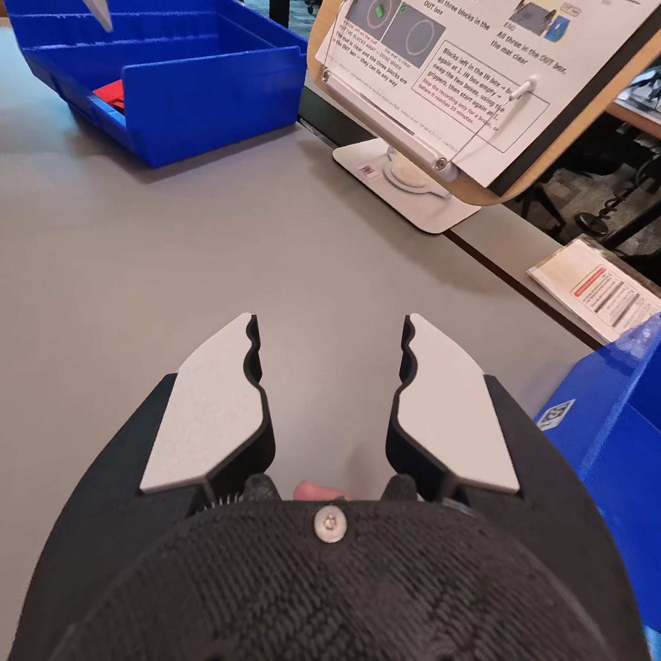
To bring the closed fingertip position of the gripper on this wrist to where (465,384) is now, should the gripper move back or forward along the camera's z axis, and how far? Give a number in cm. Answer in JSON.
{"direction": "back", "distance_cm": 5.9}

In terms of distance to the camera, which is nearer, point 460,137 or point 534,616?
point 534,616

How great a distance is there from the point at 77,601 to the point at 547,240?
0.598m

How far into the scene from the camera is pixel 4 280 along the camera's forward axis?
235 millimetres

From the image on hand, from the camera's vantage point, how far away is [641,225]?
1.346 meters

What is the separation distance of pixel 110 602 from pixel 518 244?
1.745 feet

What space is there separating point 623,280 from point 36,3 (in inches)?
33.77

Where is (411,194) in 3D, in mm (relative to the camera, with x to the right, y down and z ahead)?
(126, -212, 433)

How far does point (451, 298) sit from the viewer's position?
0.336 metres

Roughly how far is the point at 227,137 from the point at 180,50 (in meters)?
0.203

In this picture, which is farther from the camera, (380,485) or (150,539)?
(380,485)

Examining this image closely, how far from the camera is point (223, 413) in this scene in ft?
0.248

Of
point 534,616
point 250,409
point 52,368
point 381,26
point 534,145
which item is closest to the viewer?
point 534,616

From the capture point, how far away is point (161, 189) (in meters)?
0.331

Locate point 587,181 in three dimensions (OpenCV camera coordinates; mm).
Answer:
(2318, -1346, 2501)

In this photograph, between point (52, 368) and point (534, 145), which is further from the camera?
point (534, 145)

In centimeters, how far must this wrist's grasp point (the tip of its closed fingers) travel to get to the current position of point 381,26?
37.1

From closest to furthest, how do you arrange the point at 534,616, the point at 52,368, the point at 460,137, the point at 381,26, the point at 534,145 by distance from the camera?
the point at 534,616 < the point at 52,368 < the point at 534,145 < the point at 460,137 < the point at 381,26

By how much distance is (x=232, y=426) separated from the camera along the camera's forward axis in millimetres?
72

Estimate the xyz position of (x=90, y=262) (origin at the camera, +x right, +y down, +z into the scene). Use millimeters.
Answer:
(-226, -64, 261)

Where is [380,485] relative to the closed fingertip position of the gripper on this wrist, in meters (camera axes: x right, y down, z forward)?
(0.038, 0.127, 0.069)

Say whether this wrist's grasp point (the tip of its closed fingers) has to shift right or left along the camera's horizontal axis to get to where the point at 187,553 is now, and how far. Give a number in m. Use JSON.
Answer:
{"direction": "left", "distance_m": 0.024}

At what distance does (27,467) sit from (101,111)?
1.152 ft

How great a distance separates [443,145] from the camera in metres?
0.284

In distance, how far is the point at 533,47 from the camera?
0.798 ft

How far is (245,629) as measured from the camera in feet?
0.127

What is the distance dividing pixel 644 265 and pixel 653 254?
0.060 m
